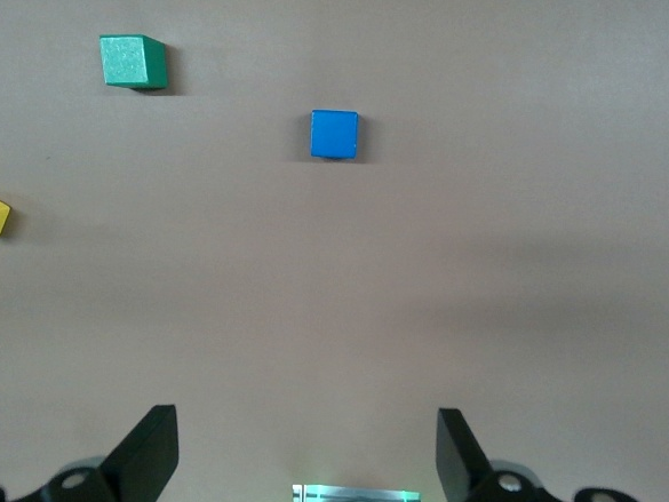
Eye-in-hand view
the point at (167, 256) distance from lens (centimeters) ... 58.0
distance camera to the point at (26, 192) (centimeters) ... 56.7
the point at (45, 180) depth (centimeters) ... 56.1
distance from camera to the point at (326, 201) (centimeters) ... 54.9
